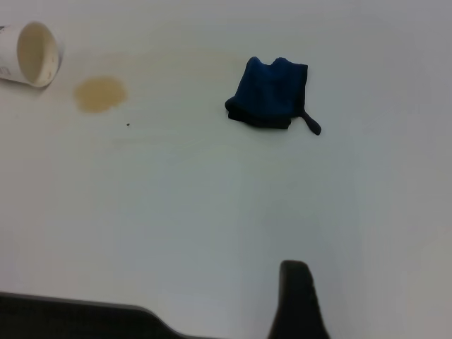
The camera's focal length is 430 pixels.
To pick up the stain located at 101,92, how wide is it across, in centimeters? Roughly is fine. 7 cm
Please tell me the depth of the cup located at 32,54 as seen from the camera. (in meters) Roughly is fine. 0.62 m
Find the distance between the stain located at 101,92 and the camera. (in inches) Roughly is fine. 25 in
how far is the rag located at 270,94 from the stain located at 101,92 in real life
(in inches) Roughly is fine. 10 in
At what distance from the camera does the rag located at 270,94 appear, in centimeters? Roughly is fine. 61 cm
